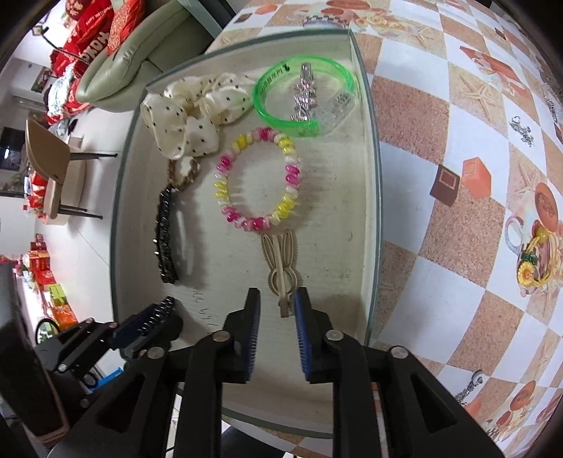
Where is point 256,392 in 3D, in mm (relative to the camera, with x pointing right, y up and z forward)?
(-16, -124, 145)

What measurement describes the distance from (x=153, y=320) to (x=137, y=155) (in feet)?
0.521

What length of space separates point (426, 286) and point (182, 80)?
0.787 ft

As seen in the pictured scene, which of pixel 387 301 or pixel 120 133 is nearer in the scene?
pixel 387 301

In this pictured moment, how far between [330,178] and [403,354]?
0.359 feet

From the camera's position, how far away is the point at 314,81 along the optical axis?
0.439 ft

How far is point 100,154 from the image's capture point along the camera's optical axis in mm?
1081

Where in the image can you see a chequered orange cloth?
(457,176)

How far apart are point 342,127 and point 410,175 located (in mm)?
57

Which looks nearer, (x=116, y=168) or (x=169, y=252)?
(x=169, y=252)

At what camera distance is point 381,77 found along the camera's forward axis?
12.2 centimetres

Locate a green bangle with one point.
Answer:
[306,95]

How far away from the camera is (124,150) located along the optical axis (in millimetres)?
160

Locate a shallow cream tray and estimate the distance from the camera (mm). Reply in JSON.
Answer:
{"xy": [373, 197], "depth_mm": 100}

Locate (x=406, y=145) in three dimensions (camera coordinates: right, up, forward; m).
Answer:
(0.090, 0.066, 0.119)

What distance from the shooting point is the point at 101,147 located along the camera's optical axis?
125.4cm

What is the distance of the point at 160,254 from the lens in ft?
0.527

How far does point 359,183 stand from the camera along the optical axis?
0.128 metres

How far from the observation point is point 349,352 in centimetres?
6.7

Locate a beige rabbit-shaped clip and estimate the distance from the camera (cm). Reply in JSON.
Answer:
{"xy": [282, 264], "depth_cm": 14.0}
